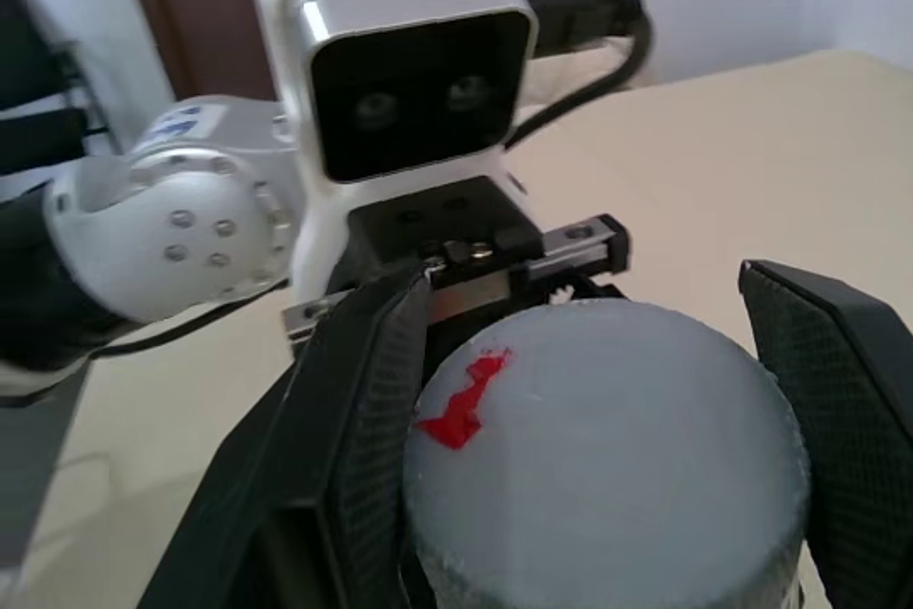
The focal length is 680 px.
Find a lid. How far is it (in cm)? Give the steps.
Location: (599, 442)
Edge pixels: (405, 472), (809, 472)
Size in the image = 809 - 405 = 404 px
True size ≈ 4.6 cm
Distance from the camera = focal length · true size / size in the image = 680 · 4.6 / 404 = 7.7 cm
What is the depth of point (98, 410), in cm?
35.7
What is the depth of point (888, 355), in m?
0.069
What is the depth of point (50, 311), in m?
0.203
